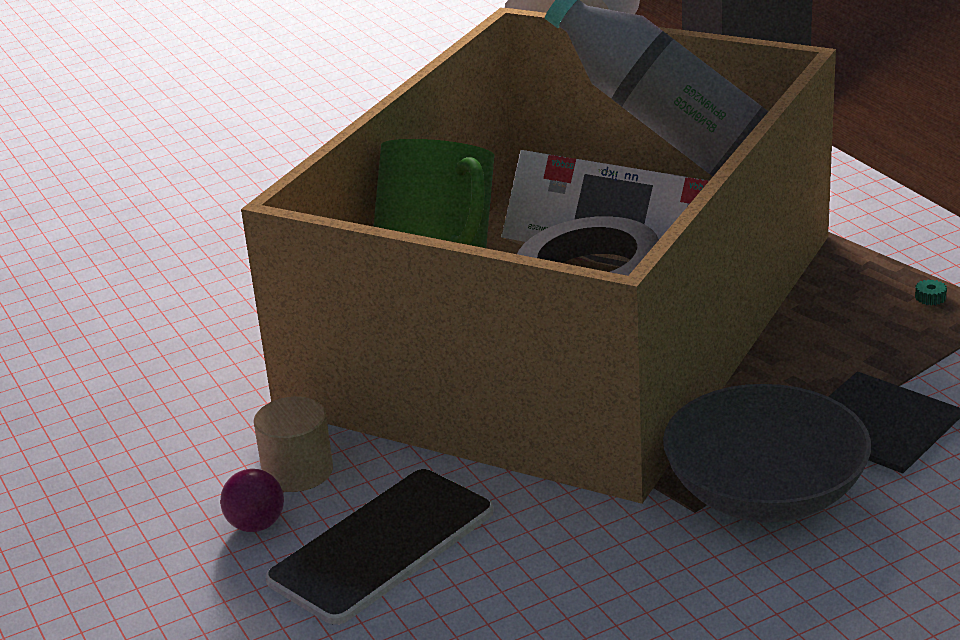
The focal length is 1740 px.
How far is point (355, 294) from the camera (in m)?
1.201
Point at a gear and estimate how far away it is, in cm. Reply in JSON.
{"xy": [930, 292], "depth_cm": 136.0}
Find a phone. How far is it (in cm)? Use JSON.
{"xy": [378, 546], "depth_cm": 114.2}
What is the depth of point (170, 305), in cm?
144.9
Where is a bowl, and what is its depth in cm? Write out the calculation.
Pixel: (767, 451)
Edges: (665, 453), (870, 453)
Size in the image = 870 - 665 = 205 px
Real size ~ 13.4 cm
Distance = focal length * real size / size in the image = 1740 * 13.4 / 205 = 113.7 cm
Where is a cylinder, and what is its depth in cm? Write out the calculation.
Pixel: (294, 442)
Edges: (286, 397), (301, 490)
Size in the image = sqrt((301 - 286)**2 + (490 - 397)**2) = 94 px
Real size ~ 6.7 cm
Distance = focal length * real size / size in the image = 1740 * 6.7 / 94 = 124.0 cm
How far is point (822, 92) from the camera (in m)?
1.370
